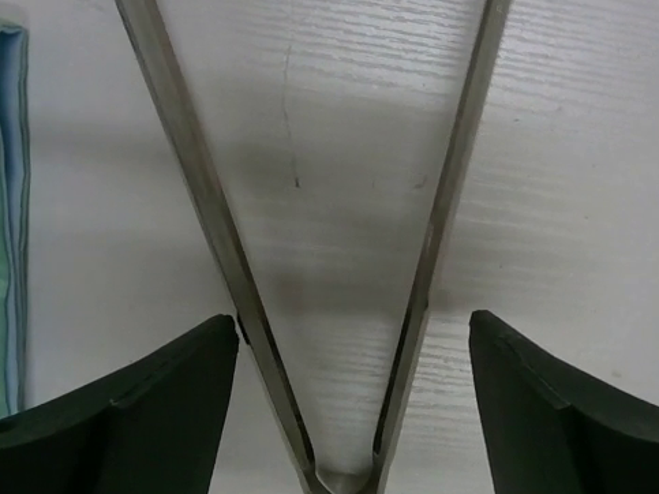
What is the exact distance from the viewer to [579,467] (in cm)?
6.9

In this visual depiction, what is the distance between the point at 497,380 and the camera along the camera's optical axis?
0.115 metres

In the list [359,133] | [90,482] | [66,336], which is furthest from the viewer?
[66,336]

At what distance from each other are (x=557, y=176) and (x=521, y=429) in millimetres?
87

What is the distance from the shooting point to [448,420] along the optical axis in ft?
0.587

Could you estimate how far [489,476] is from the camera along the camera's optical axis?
0.183 m

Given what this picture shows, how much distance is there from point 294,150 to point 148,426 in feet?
0.299

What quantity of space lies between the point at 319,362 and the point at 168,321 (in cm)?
5.1

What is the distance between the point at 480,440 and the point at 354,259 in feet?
0.254

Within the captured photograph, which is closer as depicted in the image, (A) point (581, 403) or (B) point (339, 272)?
(A) point (581, 403)

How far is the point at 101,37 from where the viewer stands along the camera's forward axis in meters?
0.157

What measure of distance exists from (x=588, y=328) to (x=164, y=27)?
0.156 meters

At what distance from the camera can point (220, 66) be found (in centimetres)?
15.6

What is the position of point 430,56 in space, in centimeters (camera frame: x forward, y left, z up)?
(15.0, -2.8, 5.4)

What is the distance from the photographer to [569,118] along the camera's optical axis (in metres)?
0.151

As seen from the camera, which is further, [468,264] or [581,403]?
[468,264]

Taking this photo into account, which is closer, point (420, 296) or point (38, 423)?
point (38, 423)

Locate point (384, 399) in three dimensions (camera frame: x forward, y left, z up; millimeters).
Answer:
(179, -18, -51)

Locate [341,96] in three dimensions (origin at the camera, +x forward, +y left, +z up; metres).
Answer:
(0.155, -0.004, 0.043)

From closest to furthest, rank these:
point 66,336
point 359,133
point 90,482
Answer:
point 90,482, point 359,133, point 66,336

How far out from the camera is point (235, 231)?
0.552ft

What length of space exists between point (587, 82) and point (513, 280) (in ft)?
0.202

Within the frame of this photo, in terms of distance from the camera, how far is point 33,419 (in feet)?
0.271
